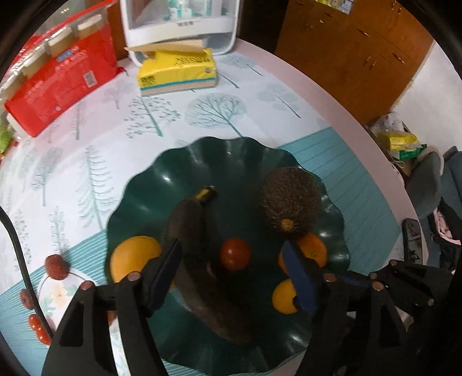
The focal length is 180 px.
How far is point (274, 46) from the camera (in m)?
1.742
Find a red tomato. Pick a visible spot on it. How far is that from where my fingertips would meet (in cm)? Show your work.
Where the fingertips would meet: at (229, 242), depth ≈ 13.1 cm
Red tomato: at (234, 253), depth ≈ 13.4 cm
Forward = object depth − fingertip depth = 13.4 − 13.1 = 0.3 cm
Right of the fingertips ≈ 0.4 cm
Down from the fingertips ≈ 1.0 cm
Total distance = √(forward² + right² + down²) = √(0.3² + 0.4² + 1.0²) = 1.1 cm
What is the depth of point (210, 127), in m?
0.227
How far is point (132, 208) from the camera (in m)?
0.152
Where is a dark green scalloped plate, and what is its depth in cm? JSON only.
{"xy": [138, 185], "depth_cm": 15.8}
